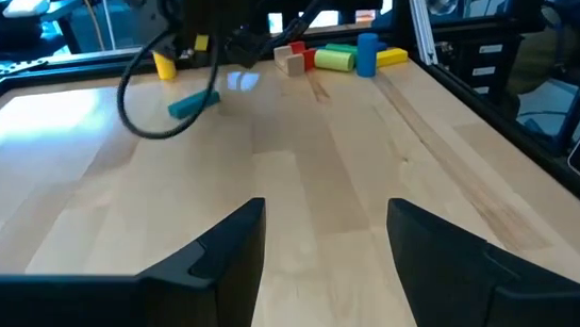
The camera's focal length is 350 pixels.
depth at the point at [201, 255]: 0.068 m.
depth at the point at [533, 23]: 0.636 m.
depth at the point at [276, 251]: 0.269 m.
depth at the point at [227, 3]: 0.302 m.
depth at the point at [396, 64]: 0.563 m.
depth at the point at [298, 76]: 0.548 m.
